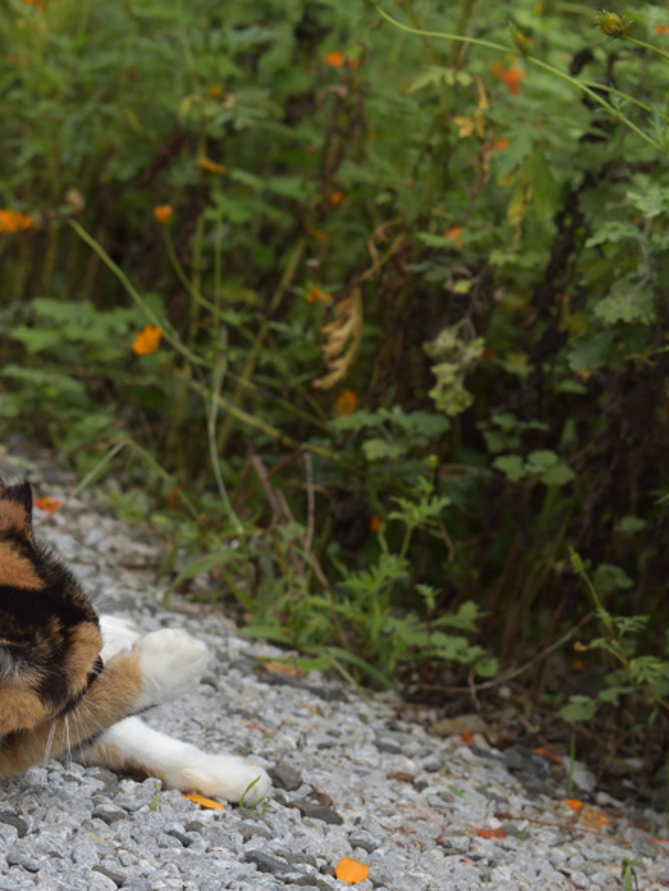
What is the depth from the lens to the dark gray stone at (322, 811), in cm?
346.6
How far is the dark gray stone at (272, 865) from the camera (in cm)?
307.6
